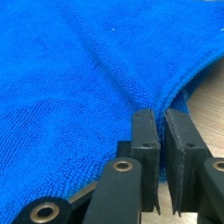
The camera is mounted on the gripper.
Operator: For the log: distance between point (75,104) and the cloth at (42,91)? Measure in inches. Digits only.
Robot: 1.2
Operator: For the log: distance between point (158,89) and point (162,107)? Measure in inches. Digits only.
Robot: 1.2
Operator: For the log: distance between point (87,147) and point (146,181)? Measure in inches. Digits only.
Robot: 2.8
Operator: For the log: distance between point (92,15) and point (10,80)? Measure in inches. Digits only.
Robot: 3.6
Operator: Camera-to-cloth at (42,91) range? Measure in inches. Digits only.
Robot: 7.2
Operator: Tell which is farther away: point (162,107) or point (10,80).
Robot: point (10,80)
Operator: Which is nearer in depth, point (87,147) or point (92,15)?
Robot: point (87,147)
